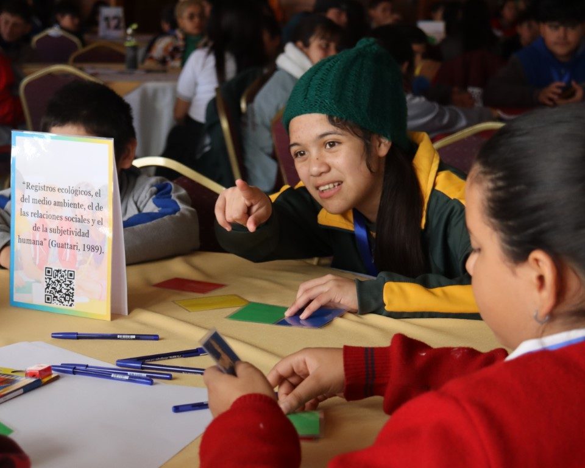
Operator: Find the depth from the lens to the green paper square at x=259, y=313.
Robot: ~1.675 metres
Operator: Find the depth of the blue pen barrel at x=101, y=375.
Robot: ~1.424 metres
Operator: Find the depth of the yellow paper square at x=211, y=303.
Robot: ~1.724 metres
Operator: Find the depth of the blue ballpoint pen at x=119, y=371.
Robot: ~1.427 metres
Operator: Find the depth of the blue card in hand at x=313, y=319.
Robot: ~1.650 metres
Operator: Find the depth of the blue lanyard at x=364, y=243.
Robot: ~1.997 metres
